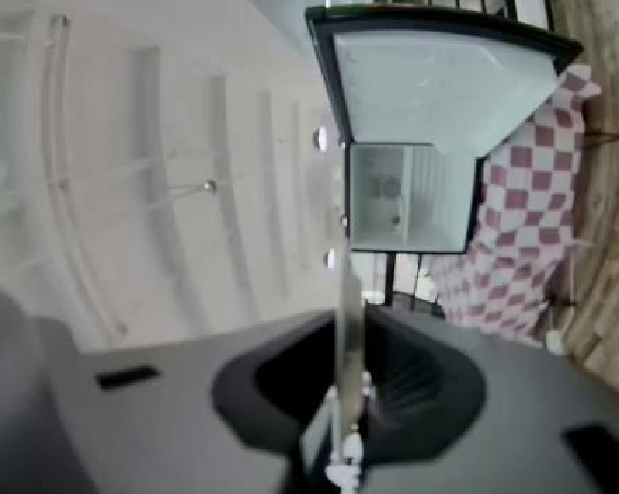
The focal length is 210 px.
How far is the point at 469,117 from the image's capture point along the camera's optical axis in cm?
32.7

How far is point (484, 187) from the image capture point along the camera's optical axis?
20.71 inches

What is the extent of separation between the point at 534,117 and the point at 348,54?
1.889 ft

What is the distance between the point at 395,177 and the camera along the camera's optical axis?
78.7cm

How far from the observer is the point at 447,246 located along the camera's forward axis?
66.9 centimetres

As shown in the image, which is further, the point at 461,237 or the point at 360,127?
the point at 461,237

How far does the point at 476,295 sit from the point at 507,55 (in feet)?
2.427

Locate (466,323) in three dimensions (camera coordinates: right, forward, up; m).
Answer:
(0.599, 0.692, -0.331)

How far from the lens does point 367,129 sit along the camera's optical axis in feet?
1.591

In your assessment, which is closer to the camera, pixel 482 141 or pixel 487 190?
pixel 482 141

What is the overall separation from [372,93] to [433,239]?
1.963ft

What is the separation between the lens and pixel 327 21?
0.182 metres

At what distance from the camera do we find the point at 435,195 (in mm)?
771

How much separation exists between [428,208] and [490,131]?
493 mm

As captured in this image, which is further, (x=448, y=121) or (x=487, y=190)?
(x=487, y=190)

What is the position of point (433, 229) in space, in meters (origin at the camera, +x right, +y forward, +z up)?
(0.526, 0.808, 0.062)

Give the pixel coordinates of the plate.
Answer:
[343, 315]

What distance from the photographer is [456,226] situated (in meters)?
0.664
